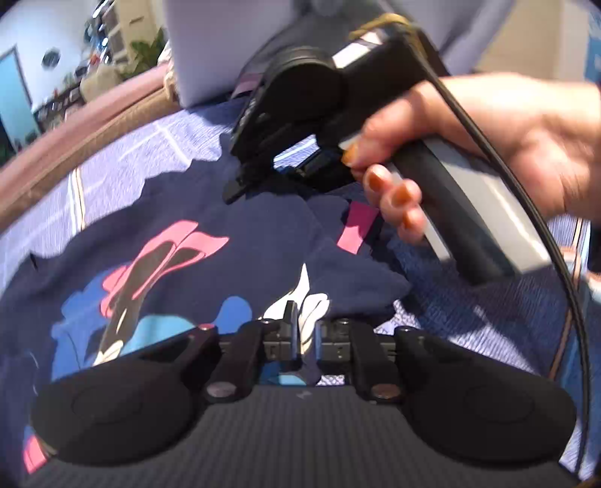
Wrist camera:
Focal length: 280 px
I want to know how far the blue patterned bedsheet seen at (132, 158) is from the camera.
26.6 centimeters
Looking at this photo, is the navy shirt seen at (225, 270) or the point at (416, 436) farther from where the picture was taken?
The navy shirt seen at (225, 270)
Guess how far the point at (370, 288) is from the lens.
12.5 centimeters
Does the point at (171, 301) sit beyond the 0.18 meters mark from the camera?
No
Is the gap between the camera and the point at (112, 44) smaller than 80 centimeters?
No
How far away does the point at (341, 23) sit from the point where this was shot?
28.0 centimeters
